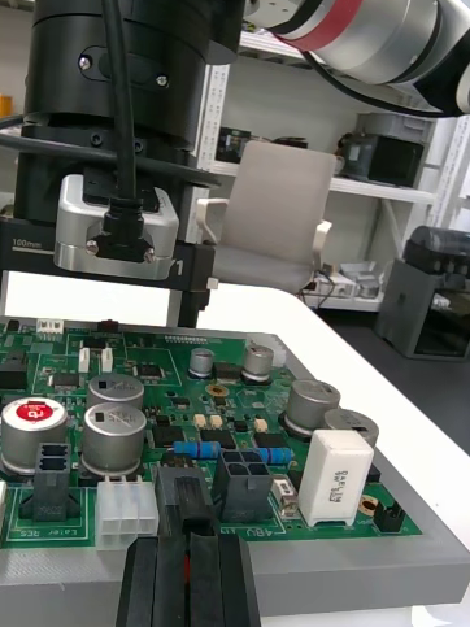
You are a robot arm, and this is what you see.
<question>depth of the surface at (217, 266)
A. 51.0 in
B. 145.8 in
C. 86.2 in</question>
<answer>C</answer>
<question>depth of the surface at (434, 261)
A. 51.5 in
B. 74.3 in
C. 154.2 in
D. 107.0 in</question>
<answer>D</answer>
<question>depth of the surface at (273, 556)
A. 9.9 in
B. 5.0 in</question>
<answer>B</answer>
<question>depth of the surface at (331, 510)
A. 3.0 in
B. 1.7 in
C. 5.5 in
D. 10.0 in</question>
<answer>C</answer>
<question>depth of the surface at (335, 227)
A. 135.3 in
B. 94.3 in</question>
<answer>A</answer>
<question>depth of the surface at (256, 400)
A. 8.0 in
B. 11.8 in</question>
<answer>A</answer>
